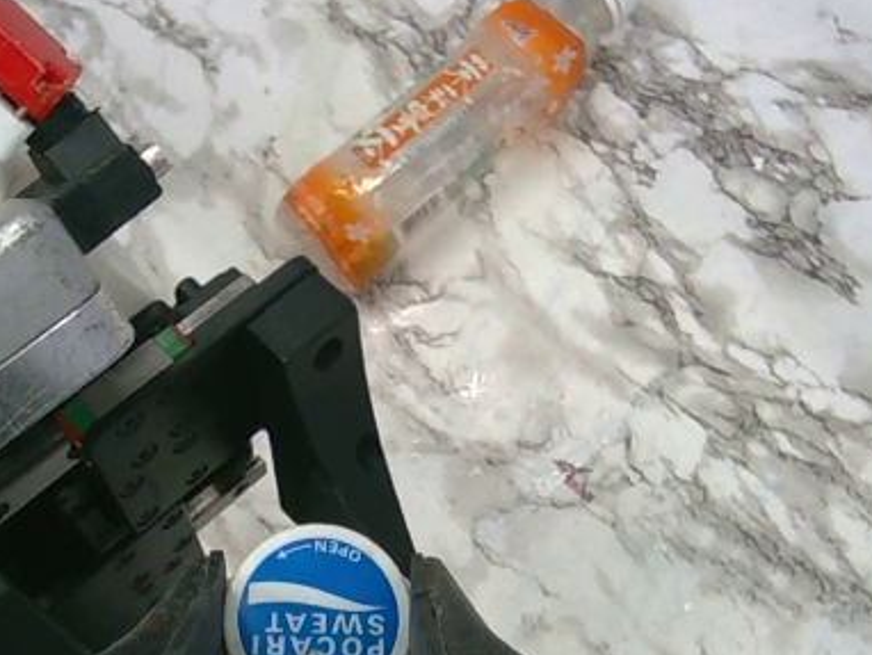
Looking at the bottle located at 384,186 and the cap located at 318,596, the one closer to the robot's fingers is the cap.
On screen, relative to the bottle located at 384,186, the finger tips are lower.
